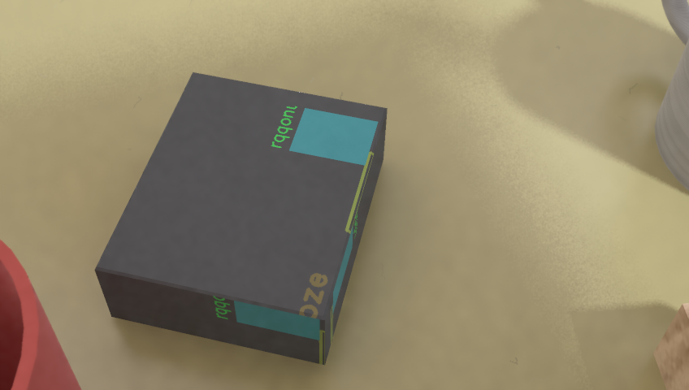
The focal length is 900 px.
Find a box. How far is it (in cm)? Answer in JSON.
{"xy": [248, 218], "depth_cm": 29.8}
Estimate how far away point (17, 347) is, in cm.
24.6
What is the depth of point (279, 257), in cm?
28.9
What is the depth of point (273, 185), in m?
0.307
